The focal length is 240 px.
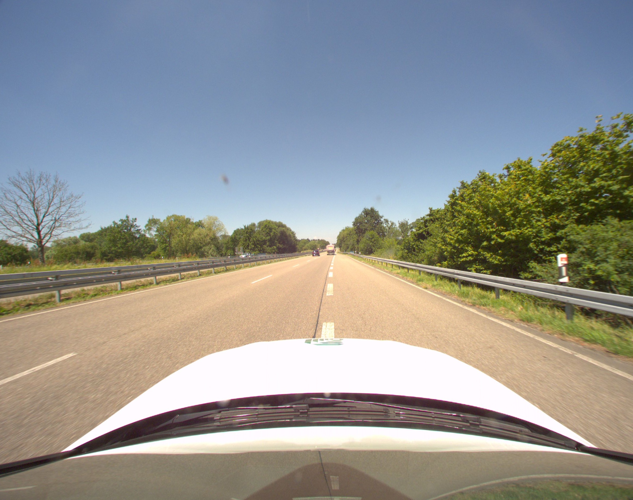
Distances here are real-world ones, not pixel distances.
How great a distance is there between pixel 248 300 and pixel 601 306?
782cm

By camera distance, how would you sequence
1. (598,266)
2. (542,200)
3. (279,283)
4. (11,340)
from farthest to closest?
1. (279,283)
2. (542,200)
3. (598,266)
4. (11,340)

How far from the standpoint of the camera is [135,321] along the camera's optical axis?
5.29 m

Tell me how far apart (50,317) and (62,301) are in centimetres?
288

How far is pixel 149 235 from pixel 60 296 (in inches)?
1793

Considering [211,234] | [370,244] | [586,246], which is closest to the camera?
[586,246]

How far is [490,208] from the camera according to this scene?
8.66 m

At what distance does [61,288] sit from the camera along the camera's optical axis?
7.74 meters

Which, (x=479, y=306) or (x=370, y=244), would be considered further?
(x=370, y=244)

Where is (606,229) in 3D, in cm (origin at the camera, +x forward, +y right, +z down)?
(651, 784, -52)

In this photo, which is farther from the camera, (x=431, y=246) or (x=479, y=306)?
(x=431, y=246)

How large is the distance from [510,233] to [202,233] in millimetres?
60750

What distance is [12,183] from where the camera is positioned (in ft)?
71.4

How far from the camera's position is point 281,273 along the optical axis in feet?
52.8

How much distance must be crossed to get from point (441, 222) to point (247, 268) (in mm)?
16293

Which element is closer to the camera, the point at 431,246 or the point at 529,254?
the point at 529,254

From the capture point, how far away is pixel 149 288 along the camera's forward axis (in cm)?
1025

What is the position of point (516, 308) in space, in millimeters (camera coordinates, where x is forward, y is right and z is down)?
(5341, 4411, 1326)

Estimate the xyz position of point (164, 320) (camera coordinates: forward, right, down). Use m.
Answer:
(5.34, -3.53, 1.60)

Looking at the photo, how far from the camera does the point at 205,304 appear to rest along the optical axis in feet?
22.6

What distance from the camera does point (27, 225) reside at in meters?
22.0

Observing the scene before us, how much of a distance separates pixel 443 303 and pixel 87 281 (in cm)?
1206

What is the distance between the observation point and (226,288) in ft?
32.9
